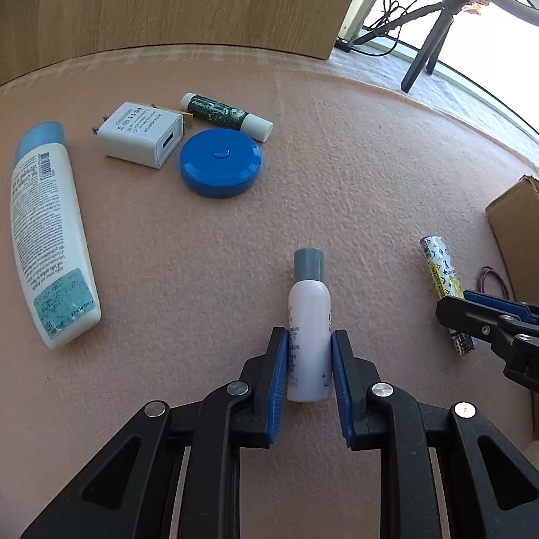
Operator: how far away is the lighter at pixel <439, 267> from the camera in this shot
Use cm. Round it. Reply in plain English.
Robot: From where the picture was taken, the lighter at pixel <439, 267> is about 17 centimetres away.
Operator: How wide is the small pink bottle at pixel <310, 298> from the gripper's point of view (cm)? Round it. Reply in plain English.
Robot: The width of the small pink bottle at pixel <310, 298> is 2 centimetres.
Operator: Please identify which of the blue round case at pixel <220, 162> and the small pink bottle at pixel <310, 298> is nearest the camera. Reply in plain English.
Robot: For the blue round case at pixel <220, 162> versus the small pink bottle at pixel <310, 298>, closer to the camera is the small pink bottle.
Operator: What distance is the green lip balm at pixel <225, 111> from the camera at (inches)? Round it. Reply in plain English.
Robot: Relative to the camera, the green lip balm at pixel <225, 111> sits at a depth of 6 inches.
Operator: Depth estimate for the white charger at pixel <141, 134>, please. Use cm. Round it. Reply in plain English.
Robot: From the viewpoint of this photo, the white charger at pixel <141, 134> is 12 centimetres away.
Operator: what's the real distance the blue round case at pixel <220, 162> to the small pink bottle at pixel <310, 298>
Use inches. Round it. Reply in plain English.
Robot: The 3D distance between the blue round case at pixel <220, 162> and the small pink bottle at pixel <310, 298> comes to 4 inches.
